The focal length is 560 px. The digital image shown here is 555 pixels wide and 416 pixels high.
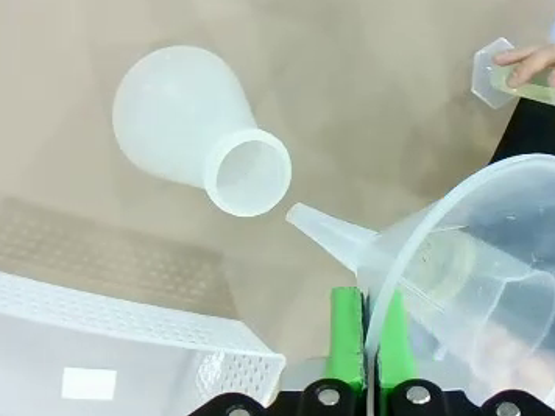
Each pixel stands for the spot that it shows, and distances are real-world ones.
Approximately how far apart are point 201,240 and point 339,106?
170mm

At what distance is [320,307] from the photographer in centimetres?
57.4

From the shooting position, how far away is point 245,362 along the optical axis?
0.521m

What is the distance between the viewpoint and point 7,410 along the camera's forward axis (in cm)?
46.6

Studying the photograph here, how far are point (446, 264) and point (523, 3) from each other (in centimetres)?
47.9

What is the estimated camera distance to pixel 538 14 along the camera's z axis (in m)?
0.553

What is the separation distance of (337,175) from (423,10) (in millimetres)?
176

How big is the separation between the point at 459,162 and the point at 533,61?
0.174 m

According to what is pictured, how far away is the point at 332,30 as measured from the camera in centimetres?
46.7

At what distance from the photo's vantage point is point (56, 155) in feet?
1.355

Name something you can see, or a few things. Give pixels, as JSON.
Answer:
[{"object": "clear plastic funnel", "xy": [499, 270]}]

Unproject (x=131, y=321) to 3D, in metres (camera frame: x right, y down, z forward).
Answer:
(-0.116, 0.090, 0.434)

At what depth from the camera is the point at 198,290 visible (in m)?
0.507

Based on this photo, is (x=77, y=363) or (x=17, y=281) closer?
(x=17, y=281)

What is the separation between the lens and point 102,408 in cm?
50.9

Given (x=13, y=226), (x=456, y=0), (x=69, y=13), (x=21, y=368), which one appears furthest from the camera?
(x=456, y=0)

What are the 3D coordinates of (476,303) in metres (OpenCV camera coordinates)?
(0.064, 0.032, 0.175)

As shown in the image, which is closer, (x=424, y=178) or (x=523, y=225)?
(x=523, y=225)
